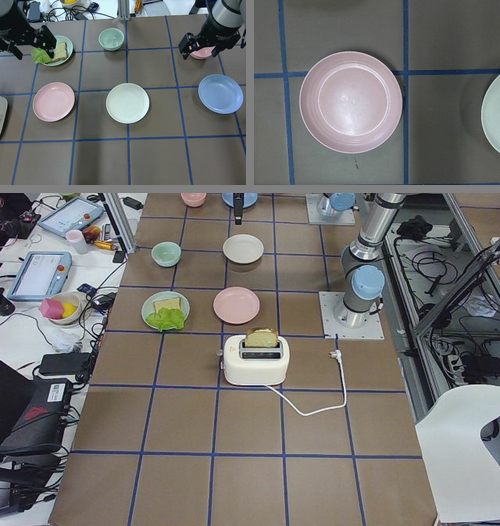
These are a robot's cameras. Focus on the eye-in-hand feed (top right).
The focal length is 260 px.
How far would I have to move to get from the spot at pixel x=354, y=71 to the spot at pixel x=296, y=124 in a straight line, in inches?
6 in
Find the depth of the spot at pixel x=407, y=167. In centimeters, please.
54 cm
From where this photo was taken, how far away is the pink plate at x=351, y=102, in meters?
0.53 m
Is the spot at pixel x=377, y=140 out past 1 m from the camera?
No
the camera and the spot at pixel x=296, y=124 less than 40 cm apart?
No
